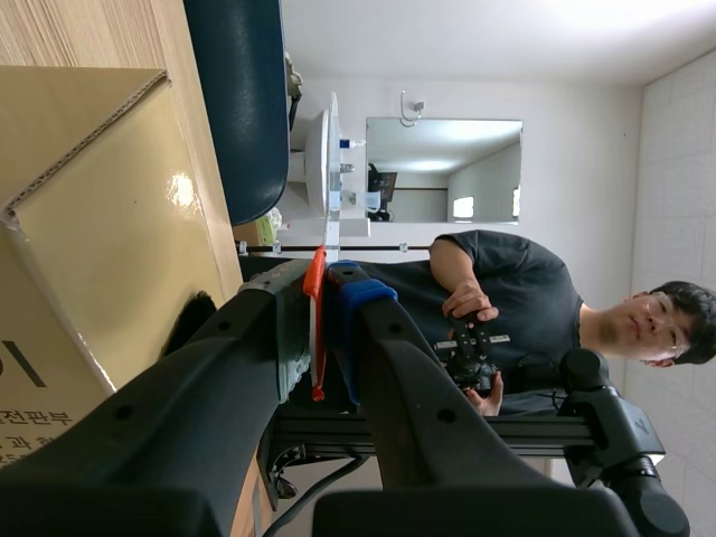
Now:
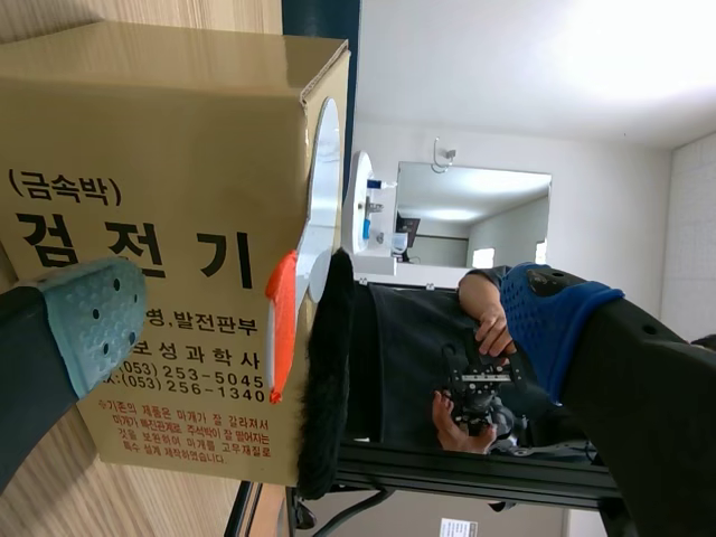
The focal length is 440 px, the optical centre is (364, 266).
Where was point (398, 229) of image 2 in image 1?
[372, 188]
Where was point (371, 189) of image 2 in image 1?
[340, 149]
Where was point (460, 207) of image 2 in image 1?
[436, 157]
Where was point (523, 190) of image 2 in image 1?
[496, 137]
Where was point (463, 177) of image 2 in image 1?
[434, 128]
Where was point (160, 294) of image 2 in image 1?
out of view
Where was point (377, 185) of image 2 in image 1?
[346, 144]
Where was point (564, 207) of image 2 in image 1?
[536, 153]
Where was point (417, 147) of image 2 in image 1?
[384, 101]
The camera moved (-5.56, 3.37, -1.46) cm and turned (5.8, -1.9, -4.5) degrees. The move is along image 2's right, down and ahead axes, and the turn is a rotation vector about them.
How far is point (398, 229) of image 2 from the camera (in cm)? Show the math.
In image 1: (372, 188)
Lens distortion: small
Without the rotation = (372, 188) rotated by (-5.8, 1.9, 4.5) degrees = (391, 235)
Shift in x = 391 − 398 = -7 px, too small to triangulate
Depth by eye ≈ 311.2 cm
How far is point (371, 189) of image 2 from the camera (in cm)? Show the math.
In image 1: (340, 149)
Lens distortion: small
Without the rotation = (340, 149) rotated by (-5.8, 1.9, 4.5) degrees = (362, 195)
Shift in x = 362 − 371 = -9 px, too small to triangulate
Depth by eye ≈ 272.5 cm
